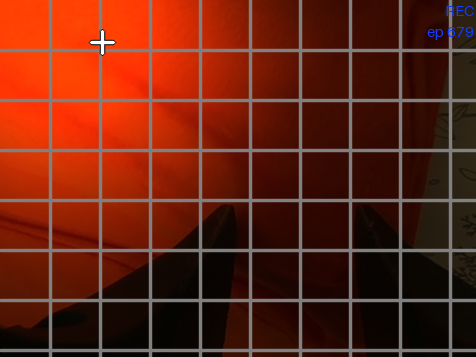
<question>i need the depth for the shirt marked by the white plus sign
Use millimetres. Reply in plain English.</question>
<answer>About 180 millimetres from the camera.</answer>
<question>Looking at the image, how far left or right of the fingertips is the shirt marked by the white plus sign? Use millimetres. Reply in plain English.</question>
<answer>Approximately 63 millimetres left.</answer>
